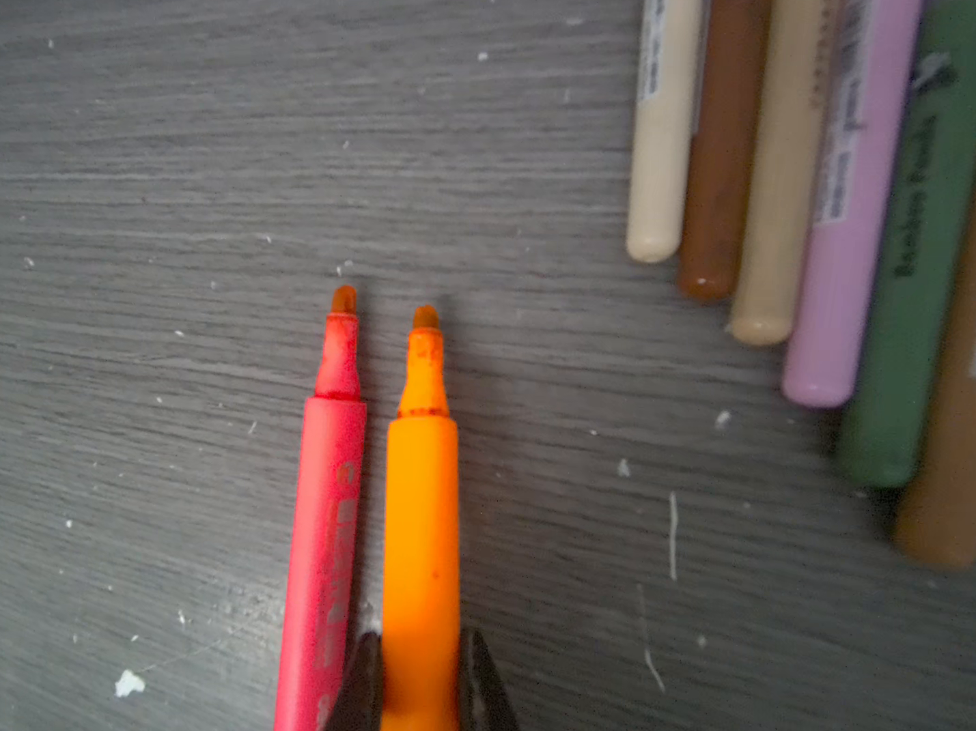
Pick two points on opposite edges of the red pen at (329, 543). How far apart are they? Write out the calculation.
Physical size ≈ 1.4 cm
Opposite edges: (292, 540), (354, 546)
Apparent size = √((354 - 292)² + (546 - 540)²) = 62 px
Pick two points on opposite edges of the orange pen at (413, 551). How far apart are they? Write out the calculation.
Physical size ≈ 1.4 cm
Opposite edges: (385, 551), (458, 552)
Apparent size = √((458 - 385)² + (552 - 551)²) = 73 px
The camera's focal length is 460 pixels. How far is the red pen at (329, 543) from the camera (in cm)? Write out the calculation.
Depth = focal length · physical size / apparent size = 460 · 1.4 / 62 = 10.4 cm
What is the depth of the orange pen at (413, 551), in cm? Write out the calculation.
Depth = focal length · physical size / apparent size = 460 · 1.4 / 73 = 8.8 cm
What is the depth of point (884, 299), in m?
0.08
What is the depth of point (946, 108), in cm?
7.8
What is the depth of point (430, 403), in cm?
9.4
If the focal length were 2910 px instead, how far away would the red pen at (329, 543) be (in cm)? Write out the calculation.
Depth = focal length · physical size / apparent size = 2910 · 1.4 / 62 = 65.7 cm
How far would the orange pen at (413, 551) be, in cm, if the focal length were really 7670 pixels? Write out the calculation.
Depth = focal length · physical size / apparent size = 7670 · 1.4 / 73 = 147.1 cm
